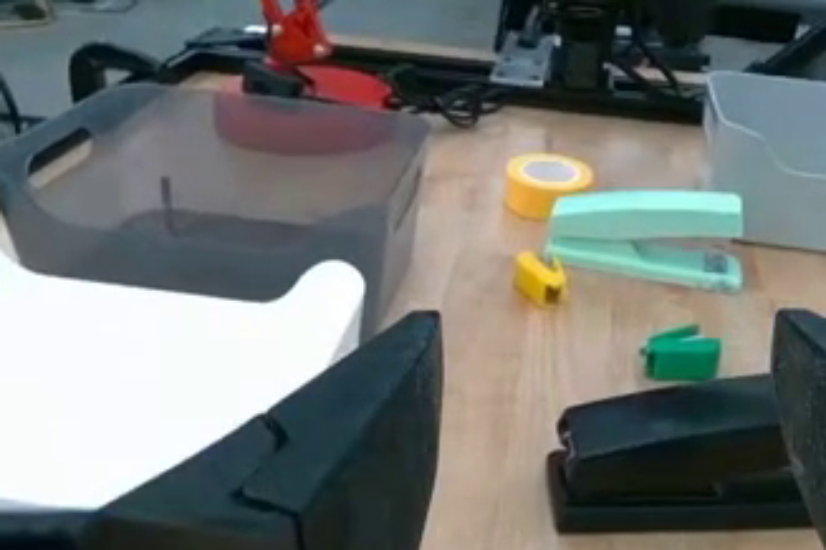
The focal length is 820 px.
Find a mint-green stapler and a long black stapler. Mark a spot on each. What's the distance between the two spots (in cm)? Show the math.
Mint-green stapler: at (610, 225), depth ≈ 48.2 cm
Long black stapler: at (670, 460), depth ≈ 30.5 cm
Gap across the image ≈ 8.1 cm
Depth gap = 48.2 - 30.5 = 17.7 cm
Straight-line distance = √(gap across the image² + depth gap²) = √(8.1² + 17.7²) = 19.5 cm
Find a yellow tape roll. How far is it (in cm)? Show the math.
Pixel: (541, 175)
Edges: (506, 186), (589, 186)
Size in pixels = 589 - 506 = 83 px
Actual size ≈ 5.7 cm
Distance from the camera = focal length × actual size / size in pixels = 820 × 5.7 / 83 = 56.3 cm
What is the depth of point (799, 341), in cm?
9.7
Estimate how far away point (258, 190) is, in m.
0.510
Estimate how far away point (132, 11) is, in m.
4.160
